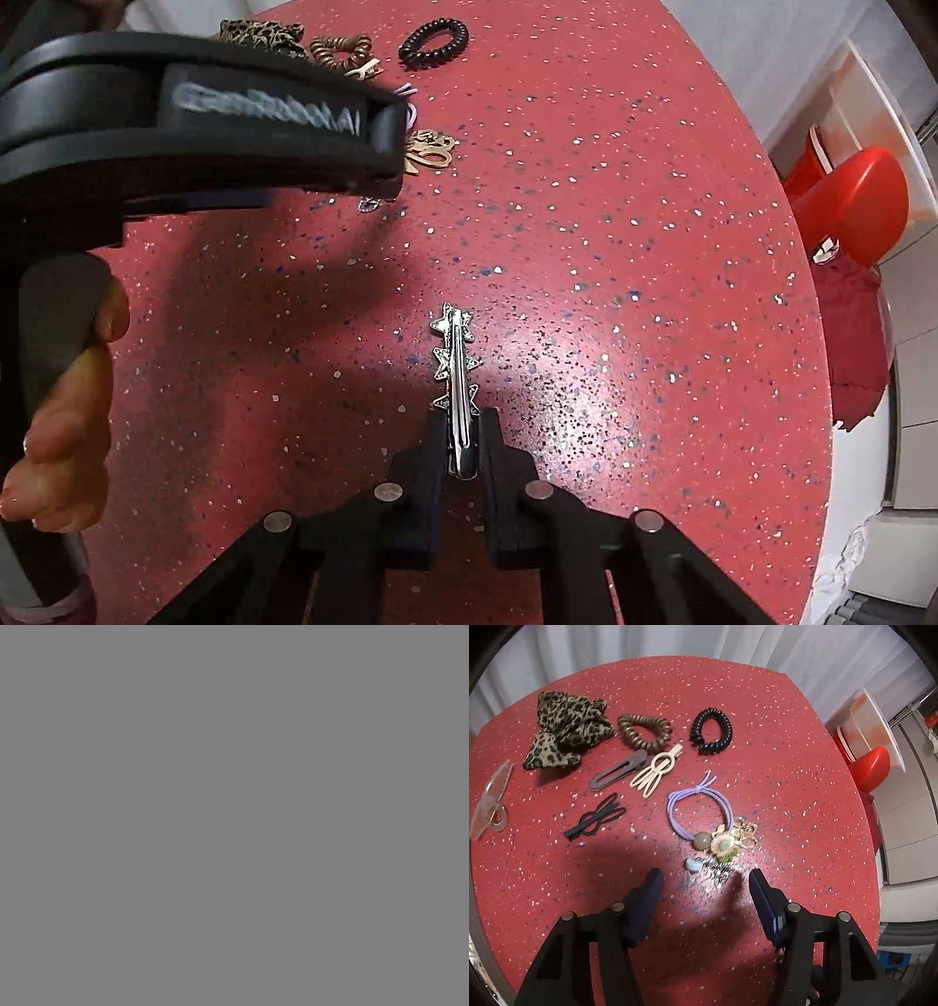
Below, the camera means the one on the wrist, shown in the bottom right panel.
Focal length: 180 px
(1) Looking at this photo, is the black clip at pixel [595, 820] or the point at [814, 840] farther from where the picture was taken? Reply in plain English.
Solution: That would be the point at [814, 840].
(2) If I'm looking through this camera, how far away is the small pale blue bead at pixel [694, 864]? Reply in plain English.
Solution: The small pale blue bead at pixel [694, 864] sits about 12.3 cm away.
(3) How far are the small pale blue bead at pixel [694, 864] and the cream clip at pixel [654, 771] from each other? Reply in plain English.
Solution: 8.0 cm or so.
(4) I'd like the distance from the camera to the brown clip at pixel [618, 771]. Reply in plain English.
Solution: Looks like 13.4 cm.
